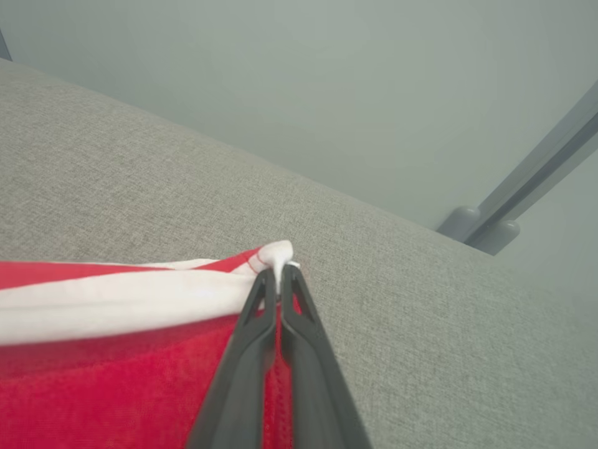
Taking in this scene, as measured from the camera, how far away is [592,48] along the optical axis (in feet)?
1.16

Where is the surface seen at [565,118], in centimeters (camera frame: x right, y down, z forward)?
(32.7, -12.9, 40.3)

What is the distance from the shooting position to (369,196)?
573mm

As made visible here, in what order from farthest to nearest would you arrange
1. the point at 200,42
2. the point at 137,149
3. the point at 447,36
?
the point at 200,42 → the point at 447,36 → the point at 137,149

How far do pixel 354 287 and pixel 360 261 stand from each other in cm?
2.2

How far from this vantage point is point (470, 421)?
13.9cm

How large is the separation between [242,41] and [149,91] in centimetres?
23.5

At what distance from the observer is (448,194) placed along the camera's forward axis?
523mm

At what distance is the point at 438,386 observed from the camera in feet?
0.48

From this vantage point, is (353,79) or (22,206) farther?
(353,79)

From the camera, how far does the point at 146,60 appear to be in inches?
21.66

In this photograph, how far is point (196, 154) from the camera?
0.22 m

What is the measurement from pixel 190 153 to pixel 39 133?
9.9cm

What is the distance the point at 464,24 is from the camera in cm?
37.9

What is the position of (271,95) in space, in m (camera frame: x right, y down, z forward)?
(-0.047, -0.209, 0.516)

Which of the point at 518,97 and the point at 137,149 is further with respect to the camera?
the point at 518,97

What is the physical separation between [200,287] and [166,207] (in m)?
0.07

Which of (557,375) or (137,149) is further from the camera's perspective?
(137,149)

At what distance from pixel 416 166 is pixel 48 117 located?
1.547ft

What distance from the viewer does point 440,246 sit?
22.7cm

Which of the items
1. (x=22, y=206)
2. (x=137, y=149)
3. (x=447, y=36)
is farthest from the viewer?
(x=447, y=36)

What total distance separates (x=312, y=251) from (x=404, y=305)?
6.1 cm

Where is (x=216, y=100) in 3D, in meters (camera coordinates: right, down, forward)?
(-0.148, -0.220, 0.555)
